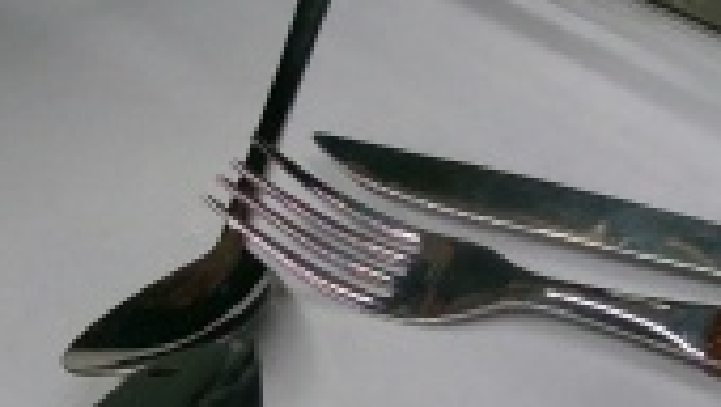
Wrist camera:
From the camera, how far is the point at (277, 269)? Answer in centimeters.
Approximately 20.5 cm
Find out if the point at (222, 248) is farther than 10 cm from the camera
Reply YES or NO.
YES
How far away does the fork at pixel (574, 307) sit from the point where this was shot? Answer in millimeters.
Approximately 173 mm
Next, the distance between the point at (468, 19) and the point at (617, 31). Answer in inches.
Approximately 1.6 in
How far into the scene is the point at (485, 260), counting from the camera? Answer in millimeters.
Approximately 187 mm
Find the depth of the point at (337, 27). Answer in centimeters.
Approximately 27.2 cm
